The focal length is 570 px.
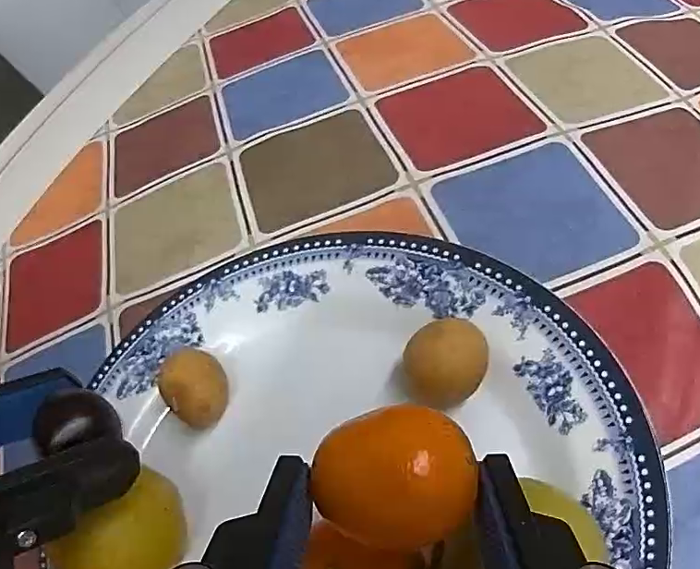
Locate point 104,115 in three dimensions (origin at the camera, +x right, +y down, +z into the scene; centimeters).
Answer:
(-17.4, -12.0, 36.4)

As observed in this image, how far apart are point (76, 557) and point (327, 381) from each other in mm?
107

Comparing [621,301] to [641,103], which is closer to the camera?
[621,301]

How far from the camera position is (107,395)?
21.4 cm

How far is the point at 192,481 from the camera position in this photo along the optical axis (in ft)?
0.63

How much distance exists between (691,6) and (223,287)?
13.53 inches

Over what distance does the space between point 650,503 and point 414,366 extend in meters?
0.09

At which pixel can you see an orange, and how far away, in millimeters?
(395,476), 106 millimeters

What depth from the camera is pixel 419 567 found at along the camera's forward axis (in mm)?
138

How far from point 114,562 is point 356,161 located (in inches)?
7.99

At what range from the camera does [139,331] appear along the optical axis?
8.90 inches

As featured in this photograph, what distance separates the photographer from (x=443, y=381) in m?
0.18

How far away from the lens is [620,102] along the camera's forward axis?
10.10 inches

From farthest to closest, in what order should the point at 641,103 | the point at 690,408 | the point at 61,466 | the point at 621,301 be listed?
1. the point at 641,103
2. the point at 621,301
3. the point at 690,408
4. the point at 61,466

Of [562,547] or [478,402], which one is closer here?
[562,547]

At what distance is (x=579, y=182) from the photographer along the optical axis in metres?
0.23

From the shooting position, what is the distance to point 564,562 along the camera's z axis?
0.08 meters

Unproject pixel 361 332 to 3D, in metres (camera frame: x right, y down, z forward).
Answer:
(0.004, 0.018, 0.209)
